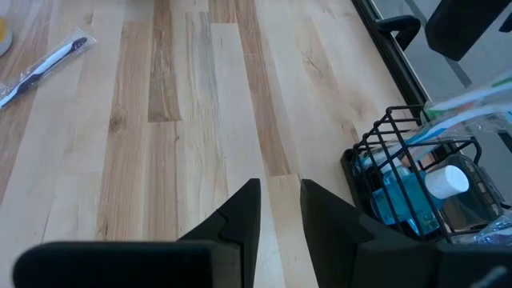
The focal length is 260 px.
the toothbrush at (70, 48) lateral offset = Left: 26.6 cm
the white cap at (446, 183) separation from fingertips = 16.9 cm
